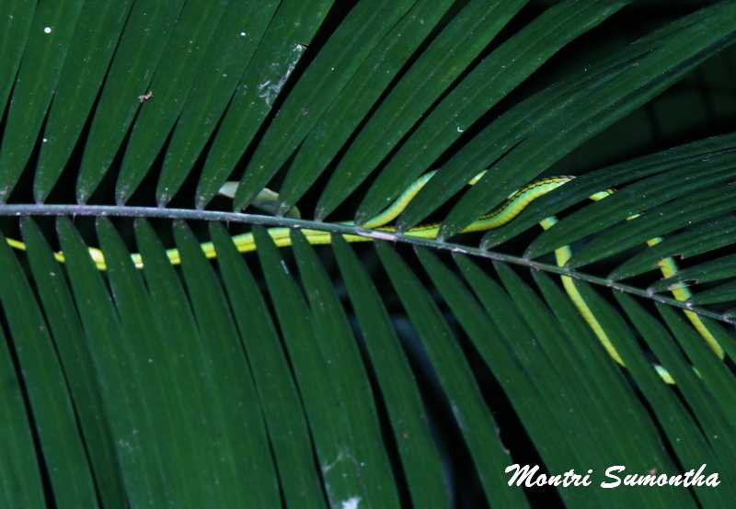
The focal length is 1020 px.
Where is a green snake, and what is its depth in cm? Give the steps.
Position in the image: (432, 232)
Edges: (13, 243), (675, 271)
Size in the image = √((675 − 13)² + (271 − 243)²) = 663 px
Actual size ≈ 40.0 cm
Depth = focal length × actual size ÷ size in the image = 1020 × 40.0 ÷ 663 = 61.5 cm
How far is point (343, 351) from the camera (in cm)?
46.1
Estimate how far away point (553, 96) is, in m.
0.497
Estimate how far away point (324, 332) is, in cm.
46.5
